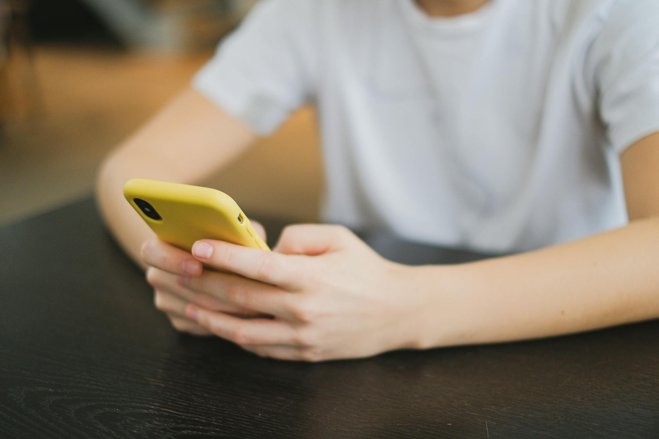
Tell me the distance from the camera to the smartphone at (190,214). A rough figure will do. About 581 millimeters.
